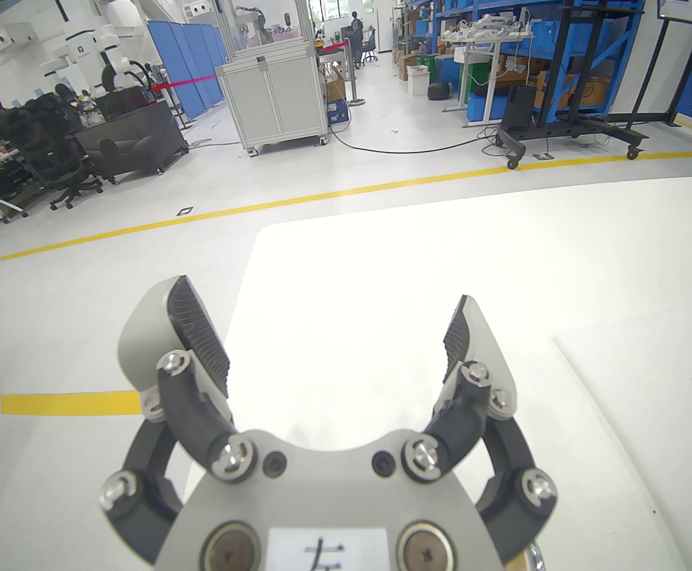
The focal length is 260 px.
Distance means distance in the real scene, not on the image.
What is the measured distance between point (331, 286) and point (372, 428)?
0.176 m

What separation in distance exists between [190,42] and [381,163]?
569.4 centimetres

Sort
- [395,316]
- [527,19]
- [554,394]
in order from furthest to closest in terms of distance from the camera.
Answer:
[527,19], [395,316], [554,394]

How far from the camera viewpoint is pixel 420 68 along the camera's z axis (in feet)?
10.743

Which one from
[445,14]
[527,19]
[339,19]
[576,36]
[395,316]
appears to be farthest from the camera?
[339,19]

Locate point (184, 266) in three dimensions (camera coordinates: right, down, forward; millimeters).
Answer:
(-976, -127, 1635)

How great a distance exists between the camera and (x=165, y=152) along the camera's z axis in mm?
2973

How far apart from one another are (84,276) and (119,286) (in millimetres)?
457

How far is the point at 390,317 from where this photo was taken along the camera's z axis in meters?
0.297

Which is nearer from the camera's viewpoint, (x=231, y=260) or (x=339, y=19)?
(x=231, y=260)

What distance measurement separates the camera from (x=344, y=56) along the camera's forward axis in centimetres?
335.7

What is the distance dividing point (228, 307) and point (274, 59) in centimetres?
225.9

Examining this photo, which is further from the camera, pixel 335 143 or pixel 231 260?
pixel 335 143

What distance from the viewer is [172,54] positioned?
449.3 cm

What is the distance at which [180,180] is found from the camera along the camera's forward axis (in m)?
2.683

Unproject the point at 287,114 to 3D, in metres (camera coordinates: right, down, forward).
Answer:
(-0.484, -1.698, 2.502)

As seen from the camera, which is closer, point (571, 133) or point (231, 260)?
point (231, 260)

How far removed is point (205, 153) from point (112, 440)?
327.5cm

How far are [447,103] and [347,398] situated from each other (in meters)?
3.942

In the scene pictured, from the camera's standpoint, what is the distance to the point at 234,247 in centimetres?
168.3

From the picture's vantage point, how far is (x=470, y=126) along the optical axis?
247.1 cm

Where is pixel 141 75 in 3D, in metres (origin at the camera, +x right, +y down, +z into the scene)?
(-2.441, -2.633, 2.979)

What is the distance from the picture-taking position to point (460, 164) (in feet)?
6.521
